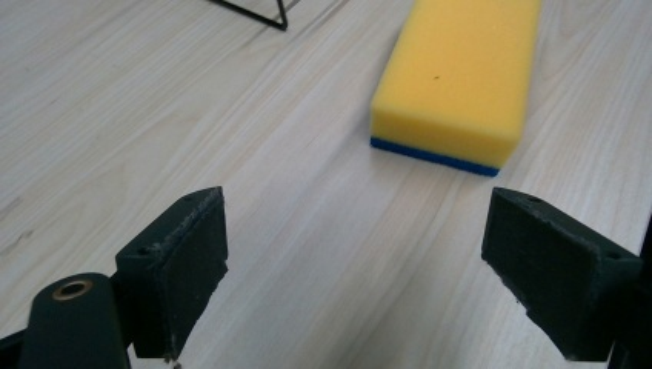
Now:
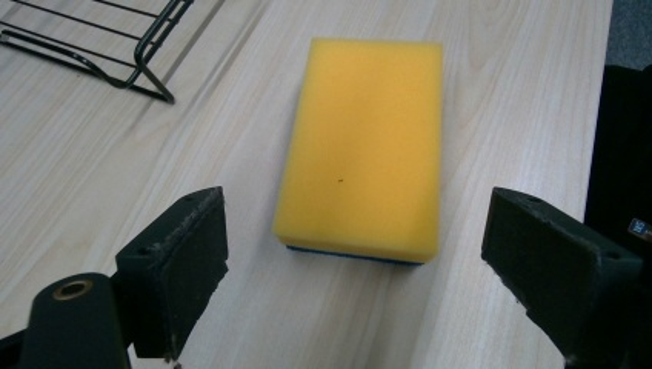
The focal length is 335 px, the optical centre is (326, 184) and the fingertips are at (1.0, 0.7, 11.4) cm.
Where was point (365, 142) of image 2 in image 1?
[463, 53]
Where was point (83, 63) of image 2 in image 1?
out of view
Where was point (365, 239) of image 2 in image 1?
[453, 121]
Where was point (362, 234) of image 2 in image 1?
[450, 117]
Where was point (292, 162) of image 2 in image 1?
[395, 60]
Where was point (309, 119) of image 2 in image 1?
[414, 33]
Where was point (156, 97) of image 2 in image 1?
[271, 24]
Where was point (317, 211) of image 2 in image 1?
[413, 95]
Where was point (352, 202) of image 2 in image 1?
[445, 93]
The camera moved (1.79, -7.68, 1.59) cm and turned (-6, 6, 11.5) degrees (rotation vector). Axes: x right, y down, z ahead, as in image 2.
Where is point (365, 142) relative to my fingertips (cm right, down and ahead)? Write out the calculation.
Same point in image 1: (463, 53)
Lens distortion: small
Corrected for the turn = (463, 53) rotated by (6, -6, -11.5) degrees = (397, -6)
Shift in y = -6 - 142 = -148 px
Pixels from centre = -6 - 184 = -190 px
Depth = (focal length × move down - pixels from centre × move ahead) / shift = (335 × (-7.68) - (-190) × 1.59) / (-148) = (-2572.8 - (-302.1)) / (-148) = -2270.7 / (-148) = 15.3 cm
Right of the camera = (x - centre x) × depth / focal length = (365 - 326) × 15.3 / 335 = 1.8 cm
Down from the camera = (y - centre y) × depth / focal length = (142 - 184) × 15.3 / 335 = -1.9 cm
Offset = (right, down, depth) - fingertips = (1.8, -1.9, 15.3) - (1.0, 0.7, 11.4) = (0.8, -2.6, 3.9) cm
Between the fingers? no
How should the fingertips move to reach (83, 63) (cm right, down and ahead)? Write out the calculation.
Same point in image 1: out of view, so can't triangulate
Depth by eye ≈ 22.2 cm
Right of the camera ≈ -16.3 cm
Down from the camera ≈ -8.1 cm
Offset = (right, down, depth) - fingertips = (-16.3, -8.1, 22.2) - (1.0, 0.7, 11.4) = (-17.3, -8.8, 10.8) cm
Between the fingers? no
